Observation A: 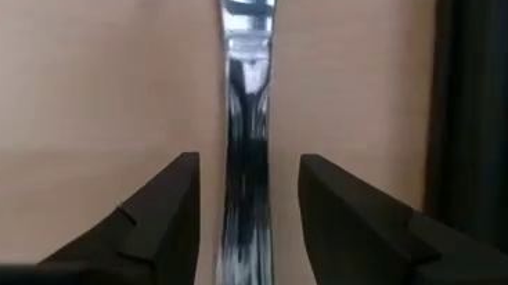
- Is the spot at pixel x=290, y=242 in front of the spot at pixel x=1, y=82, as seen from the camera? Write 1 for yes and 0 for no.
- 0
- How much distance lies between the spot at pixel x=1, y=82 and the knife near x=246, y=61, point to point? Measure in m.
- 0.063 m
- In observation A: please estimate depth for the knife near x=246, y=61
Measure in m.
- 0.118 m
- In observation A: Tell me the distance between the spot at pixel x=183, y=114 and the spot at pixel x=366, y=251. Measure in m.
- 0.061 m
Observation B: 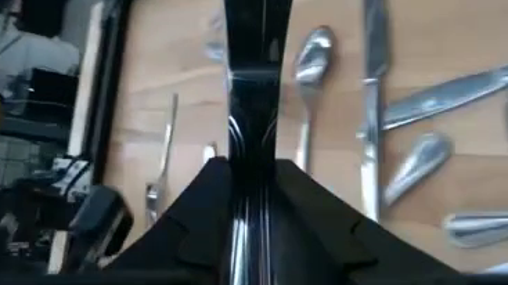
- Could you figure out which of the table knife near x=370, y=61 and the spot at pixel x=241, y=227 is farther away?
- the table knife near x=370, y=61
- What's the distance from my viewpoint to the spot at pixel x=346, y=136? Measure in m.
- 0.372 m
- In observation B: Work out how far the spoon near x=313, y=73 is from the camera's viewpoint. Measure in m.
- 0.401 m
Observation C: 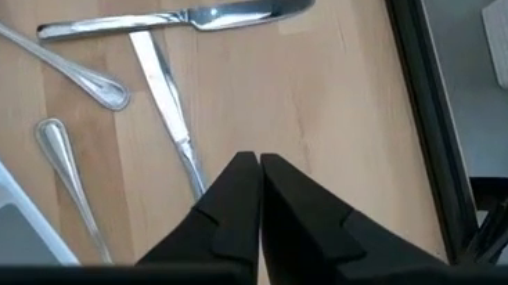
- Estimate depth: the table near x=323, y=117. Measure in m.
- 0.370 m
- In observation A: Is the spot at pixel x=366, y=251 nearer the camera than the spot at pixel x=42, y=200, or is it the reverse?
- the spot at pixel x=366, y=251
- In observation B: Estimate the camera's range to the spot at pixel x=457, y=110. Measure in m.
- 0.308 m
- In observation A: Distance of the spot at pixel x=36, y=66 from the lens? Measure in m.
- 0.109 m
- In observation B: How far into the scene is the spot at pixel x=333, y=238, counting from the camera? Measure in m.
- 0.070 m
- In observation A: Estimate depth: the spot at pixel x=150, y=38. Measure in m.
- 0.114 m
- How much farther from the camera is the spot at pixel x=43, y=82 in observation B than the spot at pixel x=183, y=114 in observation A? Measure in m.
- 2.383 m
